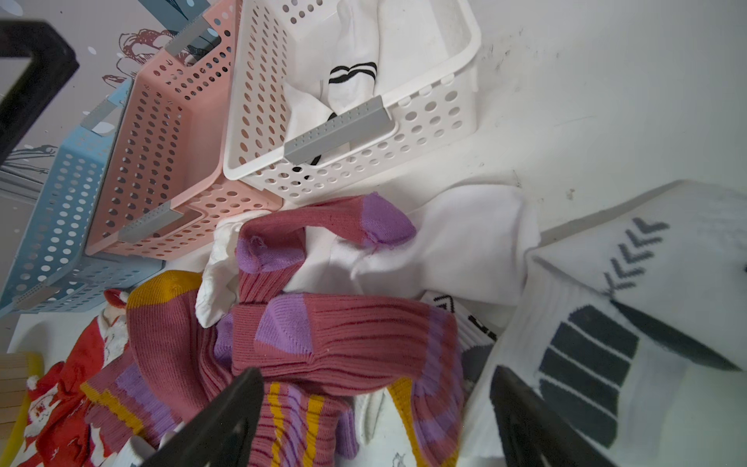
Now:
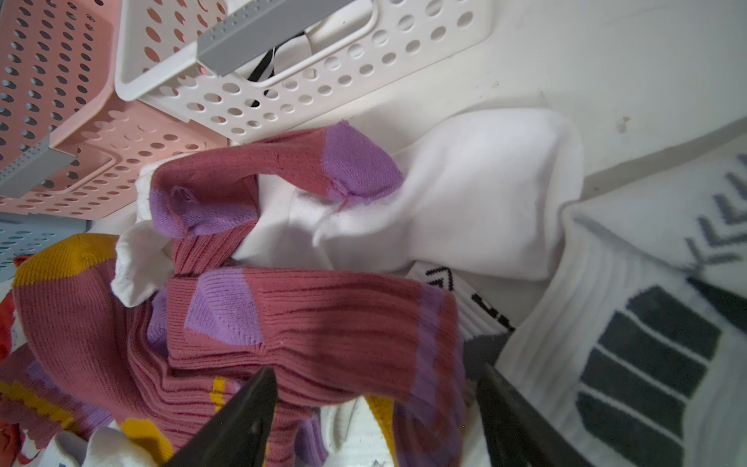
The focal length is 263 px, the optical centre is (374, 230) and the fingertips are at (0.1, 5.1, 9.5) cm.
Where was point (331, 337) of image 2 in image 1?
[367, 341]
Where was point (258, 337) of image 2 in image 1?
[309, 347]
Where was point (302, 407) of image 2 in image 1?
[343, 398]
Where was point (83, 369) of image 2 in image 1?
[169, 375]
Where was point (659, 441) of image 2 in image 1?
[598, 415]
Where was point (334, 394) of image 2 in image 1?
[369, 381]
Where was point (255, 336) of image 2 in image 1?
[307, 346]
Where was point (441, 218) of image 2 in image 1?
[443, 260]
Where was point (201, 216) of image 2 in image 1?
[270, 257]
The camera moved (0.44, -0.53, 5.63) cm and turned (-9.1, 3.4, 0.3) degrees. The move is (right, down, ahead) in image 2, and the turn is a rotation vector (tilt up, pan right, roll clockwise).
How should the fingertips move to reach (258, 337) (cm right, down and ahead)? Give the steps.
In image 1: (309, 347)
Lens distortion: small
Corrected for the turn = (309, 347) rotated by (9.1, -3.4, -0.3) degrees = (297, 302)
Disparity in x = 297 - 258 = 39 px
Pixels from centre = 297 - 374 = -77 px
Depth = (focal length * move right - pixels from centre * move ahead) / disparity = (263 * 0.44 - (-77) * 5.63) / 39 = (115.72 - (-433.51)) / 39 = 549.23 / 39 = 14.1 cm
Right of the camera ~ -6.3 cm
Down from the camera ~ 5.3 cm
Offset = (right, down, depth) - fingertips = (-6.3, 5.3, 14.1) - (0.1, 5.1, 9.5) = (-6.4, 0.2, 4.6) cm
If I closed now, would that point be between the fingertips? no
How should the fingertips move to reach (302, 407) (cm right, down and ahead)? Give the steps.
In image 1: (343, 398)
Lens distortion: small
Corrected for the turn = (343, 398) rotated by (9.1, -3.4, -0.3) degrees = (331, 345)
Disparity in y = 345 - 407 = -62 px
Pixels from centre = 345 - 230 = 115 px
Depth = (focal length * move down - pixels from centre * move ahead) / disparity = (263 * (-0.53) - 115 * 5.63) / (-62) = (-139.39 - 647.45) / (-62) = -786.84 / (-62) = 12.7 cm
Right of the camera ~ -3.5 cm
Down from the camera ~ 8.0 cm
Offset = (right, down, depth) - fingertips = (-3.5, 8.0, 12.7) - (0.1, 5.1, 9.5) = (-3.6, 2.9, 3.2) cm
If I closed now, would that point be between the fingertips? no
